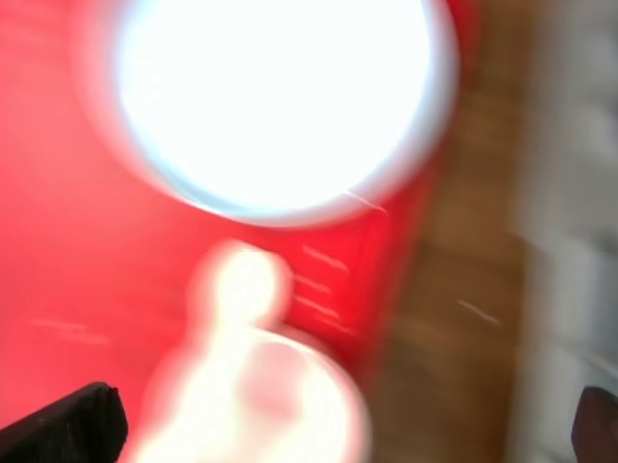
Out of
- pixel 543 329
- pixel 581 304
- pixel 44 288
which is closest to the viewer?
pixel 581 304

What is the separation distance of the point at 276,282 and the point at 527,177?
6.23 inches

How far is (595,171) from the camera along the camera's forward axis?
21.4cm

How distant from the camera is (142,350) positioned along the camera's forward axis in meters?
0.284

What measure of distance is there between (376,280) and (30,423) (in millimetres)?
213

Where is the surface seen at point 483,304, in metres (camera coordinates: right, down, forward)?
(0.101, 0.042, 0.271)

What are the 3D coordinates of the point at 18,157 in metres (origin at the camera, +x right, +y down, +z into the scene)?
(-0.171, -0.044, 0.295)

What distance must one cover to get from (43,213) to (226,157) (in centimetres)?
11.3

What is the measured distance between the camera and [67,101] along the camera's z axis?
293 millimetres

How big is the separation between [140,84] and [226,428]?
0.206m

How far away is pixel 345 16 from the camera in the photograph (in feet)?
0.913

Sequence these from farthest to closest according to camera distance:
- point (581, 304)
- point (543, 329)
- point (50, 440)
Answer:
point (543, 329)
point (581, 304)
point (50, 440)

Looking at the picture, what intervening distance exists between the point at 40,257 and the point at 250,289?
128 mm

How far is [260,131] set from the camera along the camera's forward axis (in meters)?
0.281

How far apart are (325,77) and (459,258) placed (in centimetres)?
13.1

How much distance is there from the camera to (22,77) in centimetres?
29.6

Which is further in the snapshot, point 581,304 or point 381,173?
point 381,173

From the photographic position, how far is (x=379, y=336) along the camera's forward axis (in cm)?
27.6

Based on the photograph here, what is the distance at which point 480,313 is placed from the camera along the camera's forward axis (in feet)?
0.888

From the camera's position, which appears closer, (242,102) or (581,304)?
(581,304)

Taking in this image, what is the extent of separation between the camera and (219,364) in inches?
10.71

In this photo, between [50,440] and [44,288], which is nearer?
[50,440]

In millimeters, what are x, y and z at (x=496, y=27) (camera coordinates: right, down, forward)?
(111, -121, 274)
